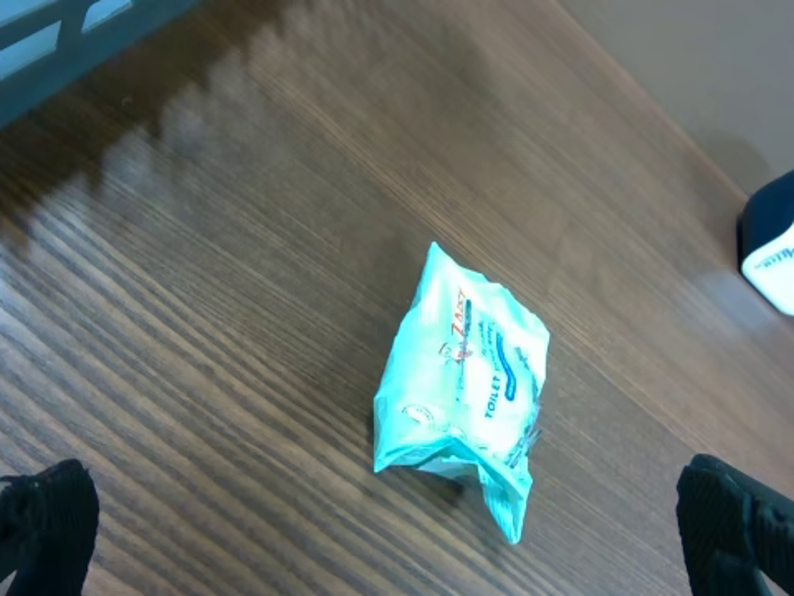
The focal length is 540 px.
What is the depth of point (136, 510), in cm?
16.6
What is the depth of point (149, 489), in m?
0.172
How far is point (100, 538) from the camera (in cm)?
8.6
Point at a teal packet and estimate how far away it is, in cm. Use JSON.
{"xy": [455, 403], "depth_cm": 21.1}
